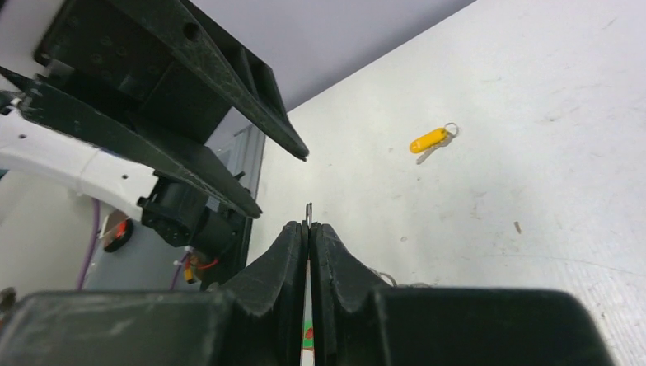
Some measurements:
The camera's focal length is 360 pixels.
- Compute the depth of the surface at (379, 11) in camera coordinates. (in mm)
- 568mm
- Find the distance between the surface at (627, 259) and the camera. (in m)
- 0.263m
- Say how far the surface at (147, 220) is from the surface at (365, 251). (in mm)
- 282mm
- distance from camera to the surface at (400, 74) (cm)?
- 55.8cm
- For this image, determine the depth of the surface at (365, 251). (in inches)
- 15.9in
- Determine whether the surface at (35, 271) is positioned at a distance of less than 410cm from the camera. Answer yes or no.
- Yes
